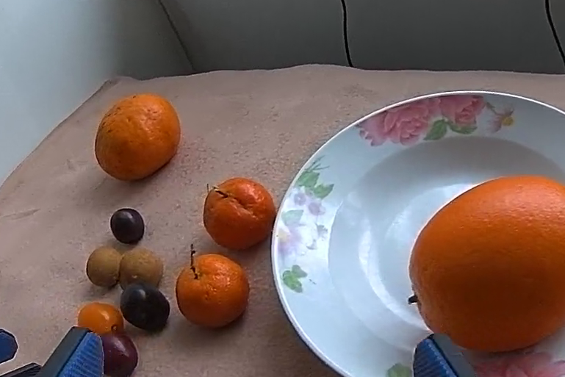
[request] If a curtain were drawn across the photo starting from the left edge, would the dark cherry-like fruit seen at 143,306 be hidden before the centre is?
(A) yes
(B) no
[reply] (A) yes
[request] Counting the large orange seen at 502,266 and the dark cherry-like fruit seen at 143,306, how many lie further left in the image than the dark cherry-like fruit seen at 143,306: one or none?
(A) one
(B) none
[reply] (B) none
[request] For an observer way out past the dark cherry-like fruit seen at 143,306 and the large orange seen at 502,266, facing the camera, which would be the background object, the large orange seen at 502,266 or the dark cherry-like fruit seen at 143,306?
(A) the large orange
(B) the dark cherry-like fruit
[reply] (A) the large orange
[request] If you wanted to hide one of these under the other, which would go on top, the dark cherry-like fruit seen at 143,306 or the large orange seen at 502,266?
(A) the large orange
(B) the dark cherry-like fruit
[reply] (A) the large orange
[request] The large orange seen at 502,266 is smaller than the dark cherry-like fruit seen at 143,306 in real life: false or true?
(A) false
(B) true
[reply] (A) false
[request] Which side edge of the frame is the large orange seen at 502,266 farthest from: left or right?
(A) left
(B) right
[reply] (A) left
